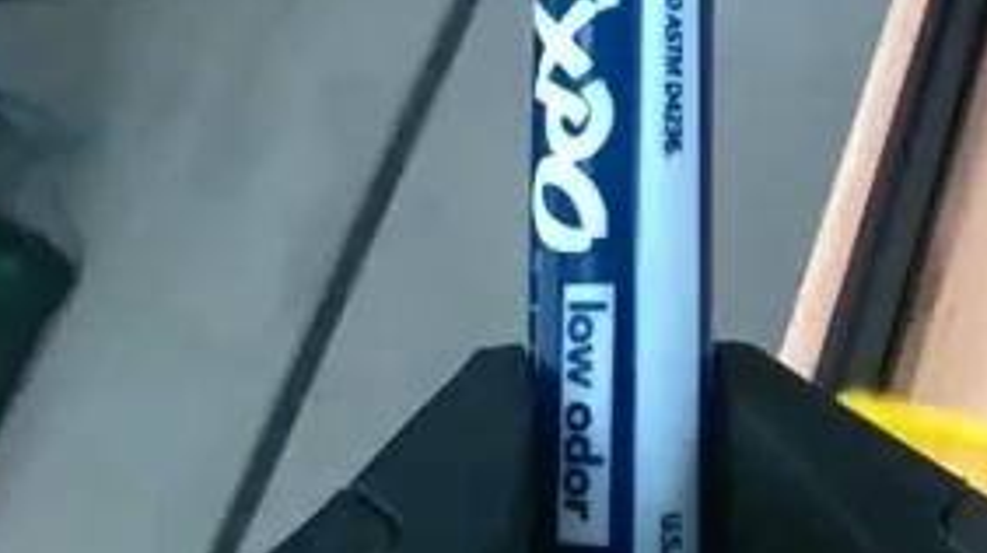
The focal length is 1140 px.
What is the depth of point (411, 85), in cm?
218.0
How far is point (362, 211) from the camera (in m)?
2.083
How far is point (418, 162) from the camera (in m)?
2.048
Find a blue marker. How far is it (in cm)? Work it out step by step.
Pixel: (614, 92)
Opposite edges: (530, 193), (708, 197)
Apparent size = √((708 − 530)² + (197 − 193)²) = 178 px
Physical size ≈ 1.5 cm
Depth = focal length × physical size ÷ apparent size = 1140 × 1.5 ÷ 178 = 9.6 cm
